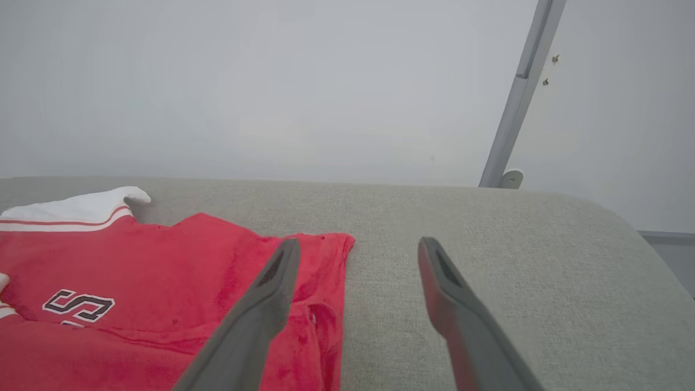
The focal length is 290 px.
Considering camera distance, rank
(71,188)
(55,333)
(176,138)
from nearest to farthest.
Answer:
1. (55,333)
2. (71,188)
3. (176,138)

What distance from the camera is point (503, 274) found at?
11.25 inches

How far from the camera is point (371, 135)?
546 millimetres

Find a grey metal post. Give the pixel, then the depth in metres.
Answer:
(519, 90), 0.523 metres

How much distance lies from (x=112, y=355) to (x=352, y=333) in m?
0.18

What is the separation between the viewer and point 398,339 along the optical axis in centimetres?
23.7

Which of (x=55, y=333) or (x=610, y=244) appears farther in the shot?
(x=610, y=244)

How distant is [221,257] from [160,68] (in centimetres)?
39.4

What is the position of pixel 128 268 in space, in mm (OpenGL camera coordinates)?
(-218, -73, -290)

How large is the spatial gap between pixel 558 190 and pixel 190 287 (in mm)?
745

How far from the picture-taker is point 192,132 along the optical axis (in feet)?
1.82

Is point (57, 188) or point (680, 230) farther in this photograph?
point (680, 230)

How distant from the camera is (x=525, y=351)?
226mm

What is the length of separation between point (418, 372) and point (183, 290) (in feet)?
0.70

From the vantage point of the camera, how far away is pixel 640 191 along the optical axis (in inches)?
25.34

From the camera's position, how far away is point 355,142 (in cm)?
55.6

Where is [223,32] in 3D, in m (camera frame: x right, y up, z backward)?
(-0.192, 0.253, -0.449)

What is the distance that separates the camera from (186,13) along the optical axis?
0.43 m
